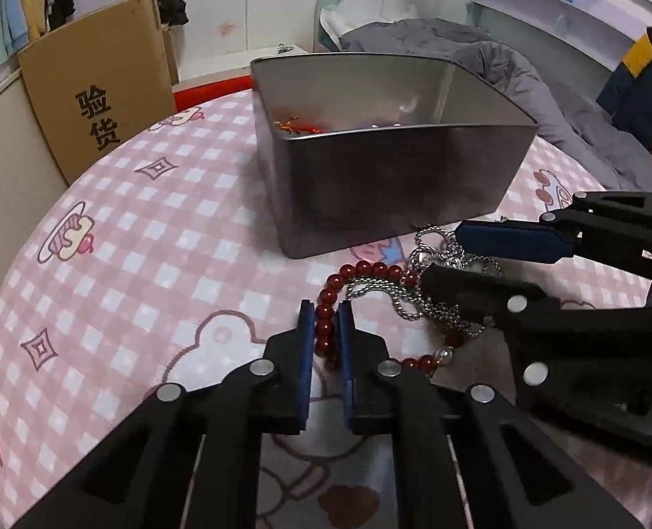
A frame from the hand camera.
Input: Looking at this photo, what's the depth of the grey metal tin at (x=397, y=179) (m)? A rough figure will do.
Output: roughly 0.12 metres
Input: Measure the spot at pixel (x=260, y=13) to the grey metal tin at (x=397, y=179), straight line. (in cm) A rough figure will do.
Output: roughly 157 centimetres
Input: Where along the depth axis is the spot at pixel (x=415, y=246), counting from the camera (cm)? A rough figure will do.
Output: roughly 15 centimetres
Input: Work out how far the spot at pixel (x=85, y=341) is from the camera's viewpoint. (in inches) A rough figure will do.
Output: roughly 4 inches
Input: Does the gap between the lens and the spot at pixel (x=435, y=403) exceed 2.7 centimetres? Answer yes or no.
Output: yes
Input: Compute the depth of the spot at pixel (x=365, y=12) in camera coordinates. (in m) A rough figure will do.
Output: roughly 1.23 metres
